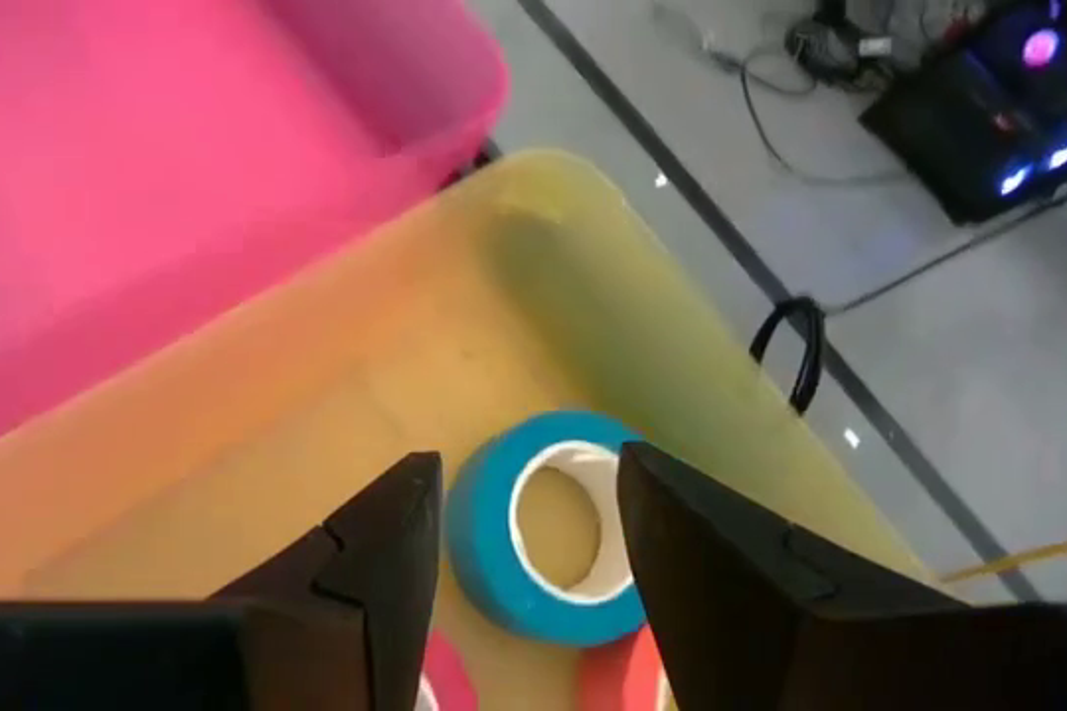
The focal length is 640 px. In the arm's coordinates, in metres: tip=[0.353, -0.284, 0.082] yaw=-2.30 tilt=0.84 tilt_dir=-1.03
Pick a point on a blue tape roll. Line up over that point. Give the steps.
Blue tape roll: at (500, 581)
Where the gripper would land: (415, 540)
Gap right in the image ≈ 0.018 m
Gap up in the image ≈ -0.012 m
Image right, in the arm's axes = (cos(yaw), sin(yaw)) = (cos(-2.30), sin(-2.30)) = (-0.666, -0.746)
Image up, in the arm's axes = (-sin(yaw), cos(yaw)) = (0.746, -0.666)
Move = gap right × image right + gap up × image up = 0.018 × (-0.666, -0.746) + (-0.012) × (0.746, -0.666) = (-0.021, -0.005) m
Target = tip + move = (0.353, -0.284) + (-0.021, -0.005) = (0.332, -0.289) m
Distance to move = √((-0.021)² + (-0.005)²) = 0.022 m
Lined up already (within 0.02 m)? 0.022 ≥ 0.02, so no
